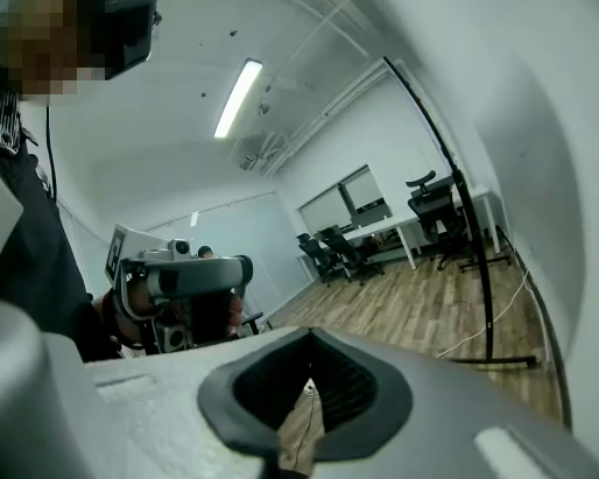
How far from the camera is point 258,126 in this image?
9.146 ft

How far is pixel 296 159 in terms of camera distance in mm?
2909

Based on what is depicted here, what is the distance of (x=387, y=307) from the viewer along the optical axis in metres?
1.531

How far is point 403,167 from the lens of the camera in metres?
1.949

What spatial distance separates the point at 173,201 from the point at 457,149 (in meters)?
3.902

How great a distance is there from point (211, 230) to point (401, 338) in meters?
2.824

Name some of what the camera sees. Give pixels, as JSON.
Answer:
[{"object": "thin cable", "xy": [504, 311]}]

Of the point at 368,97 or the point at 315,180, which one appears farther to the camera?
the point at 315,180

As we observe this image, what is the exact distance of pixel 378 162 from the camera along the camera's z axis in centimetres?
213.4

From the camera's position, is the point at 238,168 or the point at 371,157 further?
the point at 238,168

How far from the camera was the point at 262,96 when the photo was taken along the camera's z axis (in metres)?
2.303

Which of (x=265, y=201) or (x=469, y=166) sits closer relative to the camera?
(x=469, y=166)

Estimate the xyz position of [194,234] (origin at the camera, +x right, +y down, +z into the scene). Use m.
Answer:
(-1.619, -0.071, 2.505)

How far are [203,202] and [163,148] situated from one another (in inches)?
47.11

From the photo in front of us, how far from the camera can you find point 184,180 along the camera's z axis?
2546mm

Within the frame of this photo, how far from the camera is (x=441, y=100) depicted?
1337 millimetres

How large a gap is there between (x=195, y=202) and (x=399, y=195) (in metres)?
3.049

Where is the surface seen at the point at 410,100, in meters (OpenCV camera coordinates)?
(1.307, -1.676, 1.548)
